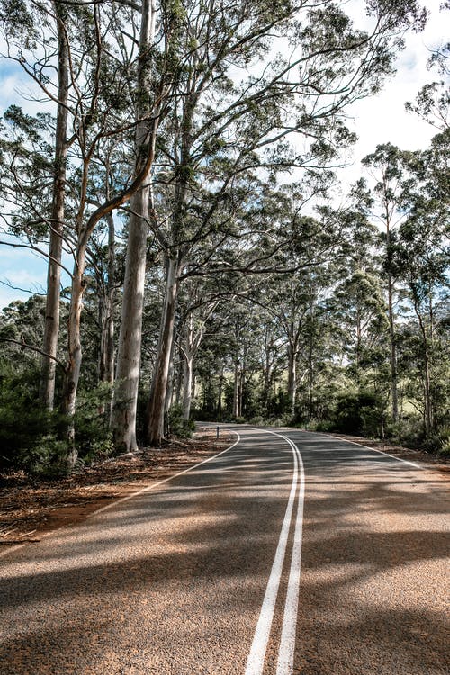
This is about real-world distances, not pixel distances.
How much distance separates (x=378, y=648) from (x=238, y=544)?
2215 mm

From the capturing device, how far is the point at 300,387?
149 ft

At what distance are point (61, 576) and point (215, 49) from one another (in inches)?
572

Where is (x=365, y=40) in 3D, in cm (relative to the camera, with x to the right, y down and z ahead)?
(439, -928, 1346)

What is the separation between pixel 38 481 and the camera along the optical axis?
810 centimetres

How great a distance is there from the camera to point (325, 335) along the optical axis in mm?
39750

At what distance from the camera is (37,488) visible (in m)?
7.62

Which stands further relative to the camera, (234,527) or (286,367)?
(286,367)

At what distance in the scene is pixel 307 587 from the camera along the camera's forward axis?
152 inches

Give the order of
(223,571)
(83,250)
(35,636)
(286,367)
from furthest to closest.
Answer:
(286,367) > (83,250) > (223,571) > (35,636)

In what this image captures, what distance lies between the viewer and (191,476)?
31.9 feet

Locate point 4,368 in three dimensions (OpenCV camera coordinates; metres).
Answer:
(-5.62, 0.79, 10.97)

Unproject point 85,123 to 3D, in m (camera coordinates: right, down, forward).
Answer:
(-2.82, -4.30, 8.69)

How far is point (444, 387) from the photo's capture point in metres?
22.8

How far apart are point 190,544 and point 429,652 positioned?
2678 millimetres

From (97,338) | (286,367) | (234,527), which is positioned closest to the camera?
(234,527)

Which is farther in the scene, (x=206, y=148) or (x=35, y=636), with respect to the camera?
(x=206, y=148)

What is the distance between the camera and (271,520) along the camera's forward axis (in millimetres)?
5977

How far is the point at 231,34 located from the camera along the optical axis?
12492mm

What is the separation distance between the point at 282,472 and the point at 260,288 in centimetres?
1819

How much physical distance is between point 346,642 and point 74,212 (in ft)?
60.2

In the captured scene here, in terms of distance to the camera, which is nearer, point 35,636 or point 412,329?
point 35,636

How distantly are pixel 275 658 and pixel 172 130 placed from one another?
1702cm
